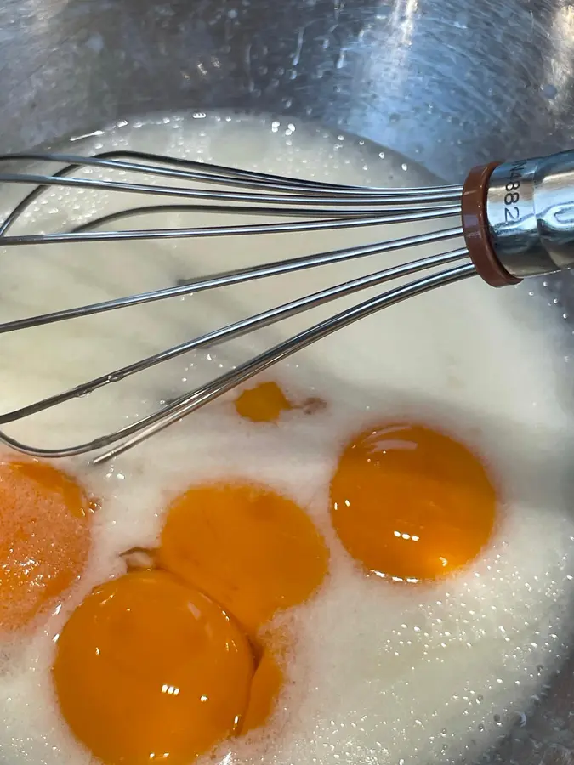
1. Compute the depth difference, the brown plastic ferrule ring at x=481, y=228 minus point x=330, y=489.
about -3.9 inches
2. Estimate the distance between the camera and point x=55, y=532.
about 13.2 inches
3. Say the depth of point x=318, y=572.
about 13.2 inches
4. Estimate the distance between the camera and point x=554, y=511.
about 13.9 inches
